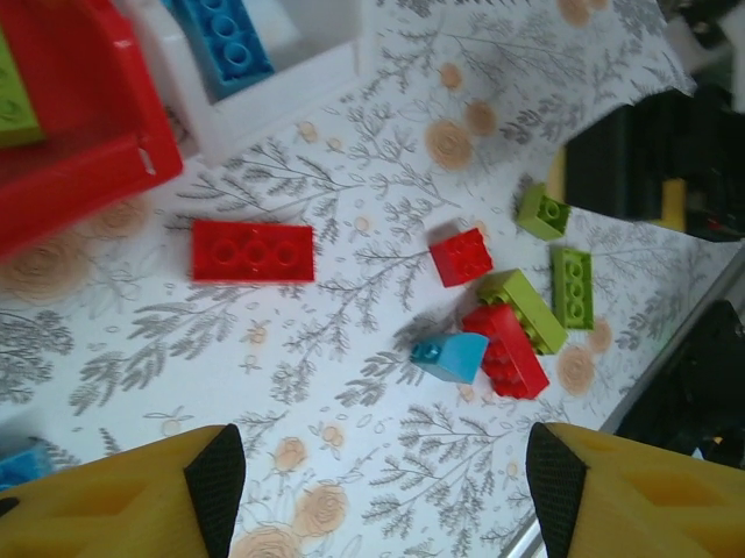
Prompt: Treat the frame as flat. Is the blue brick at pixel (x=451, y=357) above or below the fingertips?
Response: Above

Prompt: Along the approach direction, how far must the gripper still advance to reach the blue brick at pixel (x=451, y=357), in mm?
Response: 156 millimetres

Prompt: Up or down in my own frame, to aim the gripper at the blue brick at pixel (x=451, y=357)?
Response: Down

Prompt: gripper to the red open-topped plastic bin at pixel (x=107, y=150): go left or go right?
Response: Left

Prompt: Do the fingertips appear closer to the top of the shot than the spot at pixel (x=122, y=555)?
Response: Yes

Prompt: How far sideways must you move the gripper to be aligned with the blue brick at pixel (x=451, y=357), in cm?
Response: Right 4 centimetres

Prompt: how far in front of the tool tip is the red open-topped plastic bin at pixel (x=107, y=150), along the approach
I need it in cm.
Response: 13 centimetres

